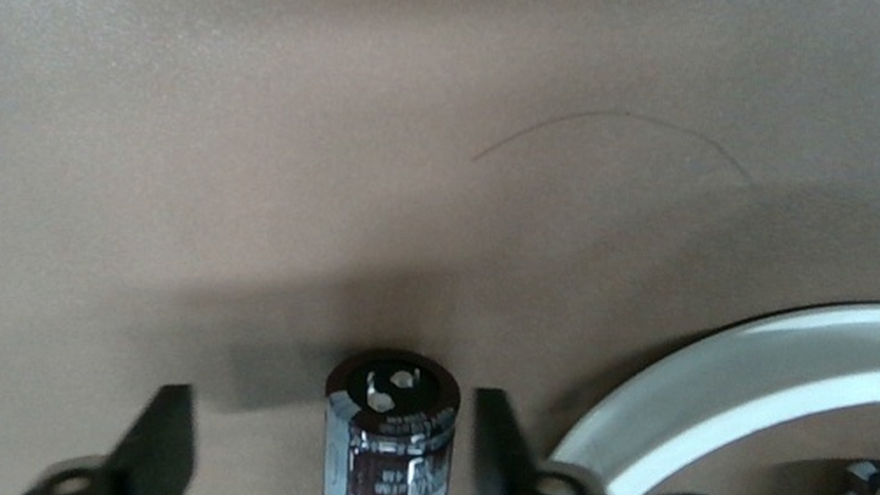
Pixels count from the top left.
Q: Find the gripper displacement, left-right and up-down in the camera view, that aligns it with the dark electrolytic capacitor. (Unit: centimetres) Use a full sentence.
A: Along its own axes, the gripper should go toward the dark electrolytic capacitor by 1.4 centimetres right and 0.1 centimetres down.
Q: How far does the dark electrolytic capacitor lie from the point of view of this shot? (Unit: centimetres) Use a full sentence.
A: Looking through the camera, the dark electrolytic capacitor is about 14.5 centimetres away.
